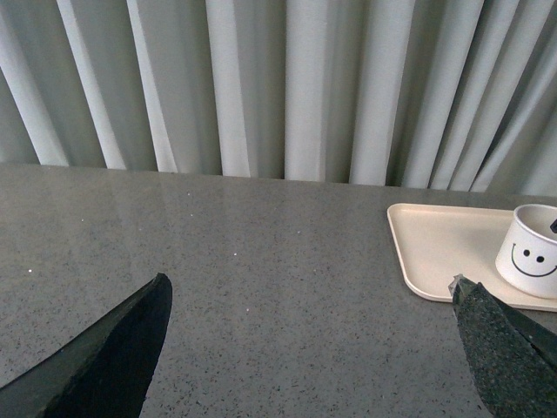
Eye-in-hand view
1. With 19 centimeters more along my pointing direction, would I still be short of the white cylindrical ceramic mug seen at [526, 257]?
yes
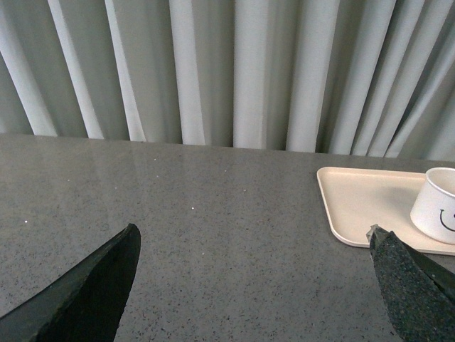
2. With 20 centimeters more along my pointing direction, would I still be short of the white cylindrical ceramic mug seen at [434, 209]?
yes
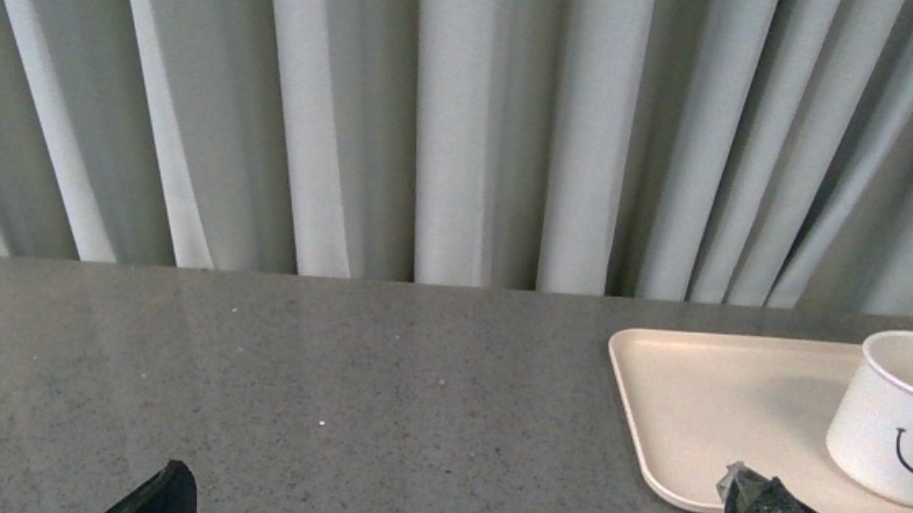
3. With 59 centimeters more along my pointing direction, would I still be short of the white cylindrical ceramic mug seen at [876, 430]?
no
